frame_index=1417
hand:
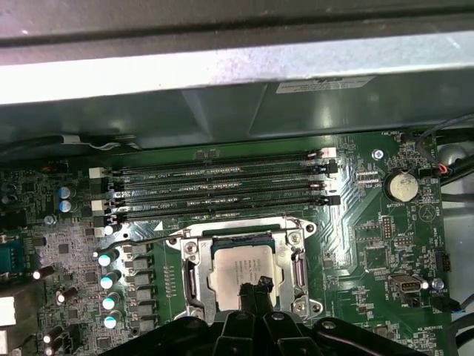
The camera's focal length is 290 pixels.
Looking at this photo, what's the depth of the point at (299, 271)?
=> 0.197 m
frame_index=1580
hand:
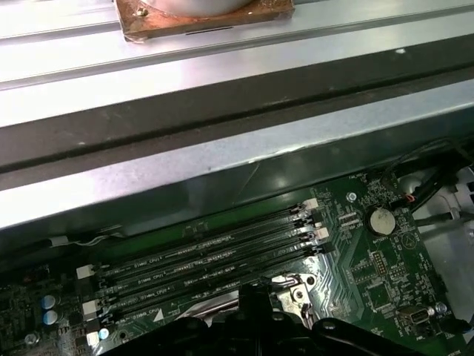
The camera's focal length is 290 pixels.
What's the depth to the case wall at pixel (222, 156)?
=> 0.060 m
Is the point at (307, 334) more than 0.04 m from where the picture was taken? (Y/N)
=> Y
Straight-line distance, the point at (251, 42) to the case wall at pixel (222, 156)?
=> 0.246 m
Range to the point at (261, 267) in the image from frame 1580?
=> 0.201 m
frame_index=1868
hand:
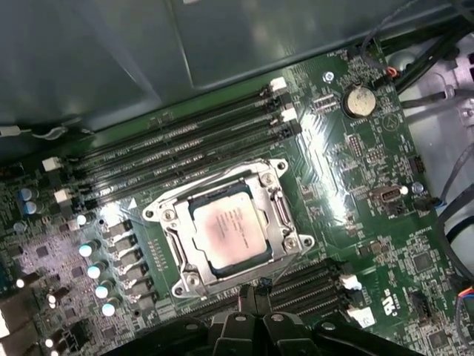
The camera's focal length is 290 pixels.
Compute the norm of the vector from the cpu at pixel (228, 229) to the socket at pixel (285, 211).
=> 0.040 m
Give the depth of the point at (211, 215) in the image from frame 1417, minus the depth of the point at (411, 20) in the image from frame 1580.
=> -0.100 m
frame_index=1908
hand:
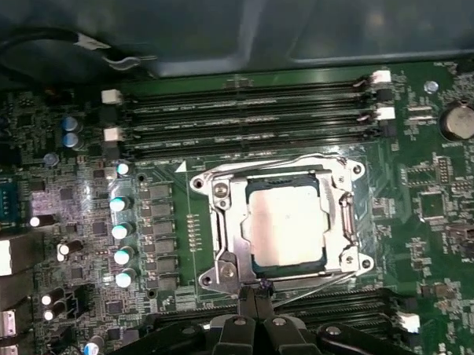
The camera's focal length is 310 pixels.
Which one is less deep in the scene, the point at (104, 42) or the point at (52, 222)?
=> The point at (104, 42)
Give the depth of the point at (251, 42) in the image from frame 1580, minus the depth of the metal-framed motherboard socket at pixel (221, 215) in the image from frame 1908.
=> 0.094 m
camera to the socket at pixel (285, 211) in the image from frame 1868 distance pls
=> 0.198 m
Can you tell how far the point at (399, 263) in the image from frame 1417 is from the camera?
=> 0.206 m
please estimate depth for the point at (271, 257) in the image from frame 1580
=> 0.204 m
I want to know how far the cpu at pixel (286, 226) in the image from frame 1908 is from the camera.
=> 0.176 m
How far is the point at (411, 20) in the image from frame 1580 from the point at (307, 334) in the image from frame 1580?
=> 0.335 m
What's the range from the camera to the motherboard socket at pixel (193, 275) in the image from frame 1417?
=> 0.196 m
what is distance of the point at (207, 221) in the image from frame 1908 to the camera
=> 0.181 m
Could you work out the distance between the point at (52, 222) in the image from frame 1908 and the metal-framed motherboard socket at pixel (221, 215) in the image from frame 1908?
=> 0.096 m
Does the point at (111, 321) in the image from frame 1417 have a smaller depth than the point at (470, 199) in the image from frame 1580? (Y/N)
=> Y
